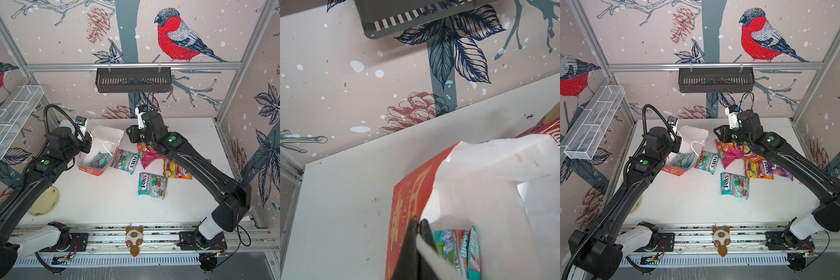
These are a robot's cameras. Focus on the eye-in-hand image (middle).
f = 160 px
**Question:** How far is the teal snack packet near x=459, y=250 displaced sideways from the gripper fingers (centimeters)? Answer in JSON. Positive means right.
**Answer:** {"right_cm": 7.2}

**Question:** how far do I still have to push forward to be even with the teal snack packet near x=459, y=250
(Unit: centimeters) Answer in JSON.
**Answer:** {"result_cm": 9.3}

